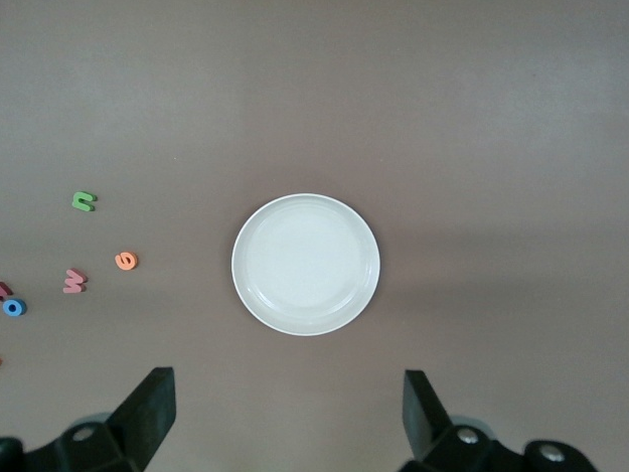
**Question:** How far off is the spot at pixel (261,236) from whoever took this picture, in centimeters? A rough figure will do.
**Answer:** About 53 cm.

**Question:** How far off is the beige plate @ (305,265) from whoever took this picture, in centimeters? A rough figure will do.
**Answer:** About 54 cm.

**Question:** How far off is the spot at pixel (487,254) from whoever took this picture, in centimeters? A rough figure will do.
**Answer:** About 54 cm.

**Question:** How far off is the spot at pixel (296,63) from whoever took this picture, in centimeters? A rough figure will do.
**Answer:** About 49 cm.

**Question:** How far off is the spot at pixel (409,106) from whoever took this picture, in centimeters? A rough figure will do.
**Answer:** About 50 cm.

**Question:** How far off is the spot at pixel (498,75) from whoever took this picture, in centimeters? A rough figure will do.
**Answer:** About 50 cm.

